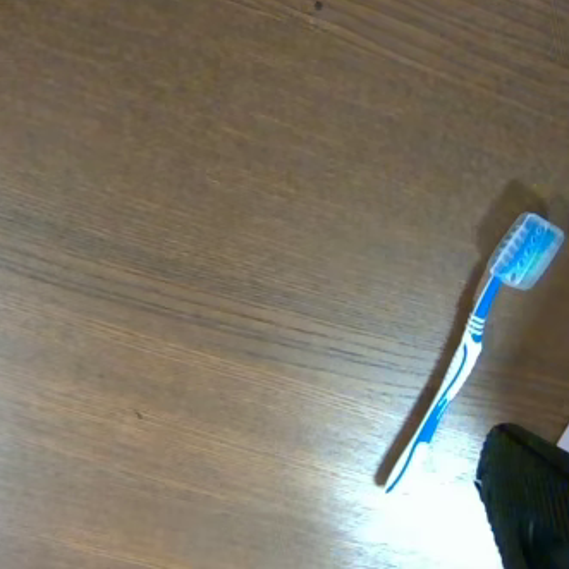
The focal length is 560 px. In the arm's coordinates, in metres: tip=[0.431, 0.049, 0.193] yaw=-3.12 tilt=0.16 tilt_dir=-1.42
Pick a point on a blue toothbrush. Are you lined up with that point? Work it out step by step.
Blue toothbrush: at (532, 243)
Going straight down, the gripper lands at: (229, 210)
Offset right in the picture ≈ 0.151 m
Offset up in the picture ≈ -0.011 m
Picture right, in the arm's axes = (cos(yaw), sin(yaw)) = (cos(-3.12), sin(-3.12)) = (-1.000, -0.022)
Picture up, in the arm's axes = (-sin(yaw), cos(yaw)) = (0.022, -1.000)
Move = offset right * picture right + offset up * picture up = 0.151 * (-1.000, -0.022) + (-0.011) * (0.022, -1.000) = (-0.151, 0.008) m
New position = tip + move = (0.431, 0.049) + (-0.151, 0.008) = (0.280, 0.057) m
Distance to move = sqrt((-0.151)^2 + 0.008^2) = 0.151 m
Lined up (within 0.02 m)? 0.151 >= 0.02, so no
